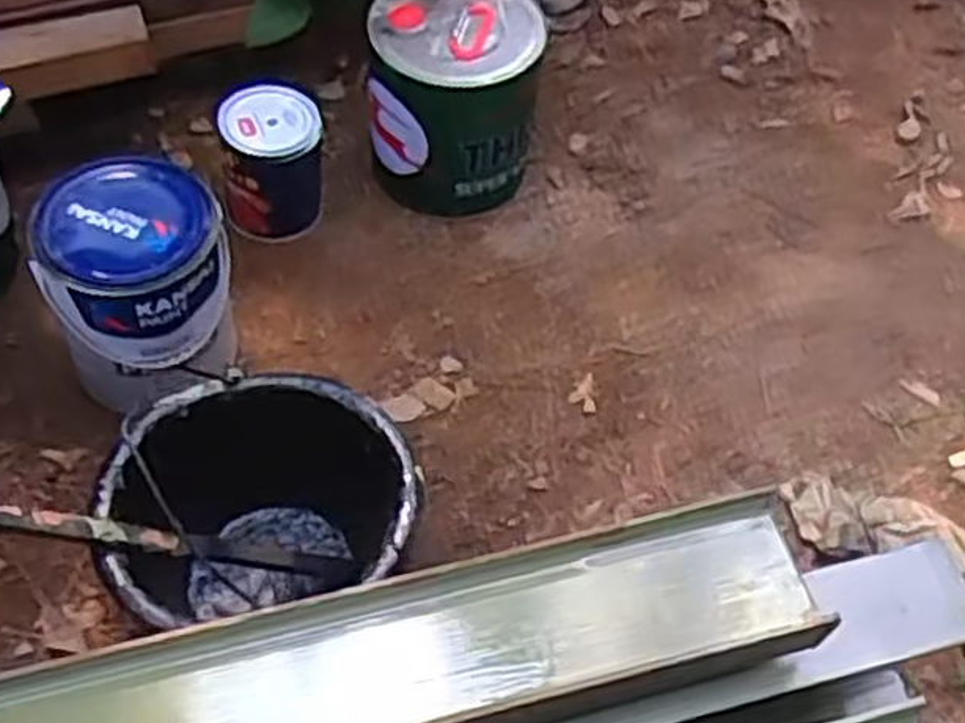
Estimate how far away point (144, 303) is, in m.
0.985
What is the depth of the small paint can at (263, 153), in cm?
119.2
